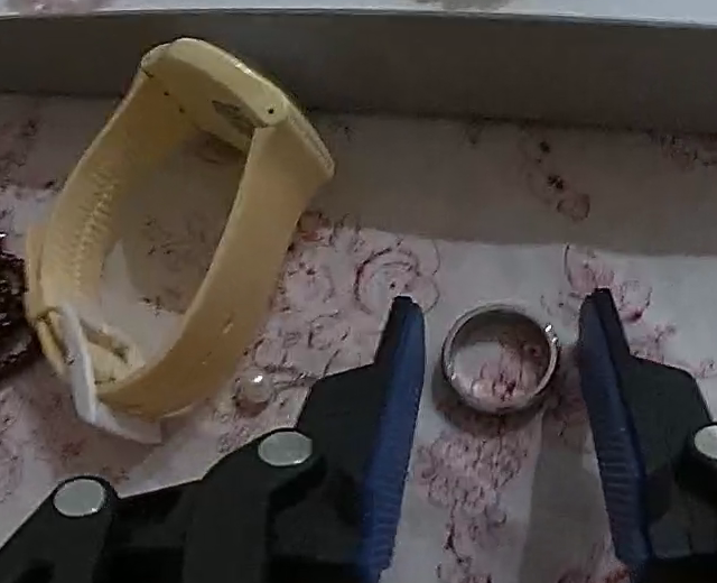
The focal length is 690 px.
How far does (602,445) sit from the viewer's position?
0.306 feet

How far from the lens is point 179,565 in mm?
78

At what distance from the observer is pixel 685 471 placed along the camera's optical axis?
76 mm

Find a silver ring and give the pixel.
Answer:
(499, 372)

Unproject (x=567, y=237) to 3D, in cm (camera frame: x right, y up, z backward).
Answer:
(4.3, 1.1, -13.7)

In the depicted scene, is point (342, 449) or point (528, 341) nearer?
point (342, 449)

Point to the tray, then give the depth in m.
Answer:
[393,75], 0.146 m

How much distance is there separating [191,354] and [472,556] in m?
0.060

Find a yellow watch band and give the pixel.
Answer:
(178, 242)

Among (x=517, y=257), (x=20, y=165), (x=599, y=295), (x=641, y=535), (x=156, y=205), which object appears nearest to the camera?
(x=641, y=535)

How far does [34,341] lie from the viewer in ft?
0.503

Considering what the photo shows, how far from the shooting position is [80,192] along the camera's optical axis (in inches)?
5.74

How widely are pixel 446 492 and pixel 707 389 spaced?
5.1 cm

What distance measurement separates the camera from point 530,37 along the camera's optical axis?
125 mm

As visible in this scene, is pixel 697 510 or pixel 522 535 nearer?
pixel 697 510

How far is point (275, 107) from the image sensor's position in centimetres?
12.5

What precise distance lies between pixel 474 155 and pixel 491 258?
0.087 ft

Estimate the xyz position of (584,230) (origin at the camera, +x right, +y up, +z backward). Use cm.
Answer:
(4.6, 1.2, -13.7)

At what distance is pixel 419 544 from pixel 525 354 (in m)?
0.041

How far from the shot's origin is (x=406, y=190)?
5.96 inches
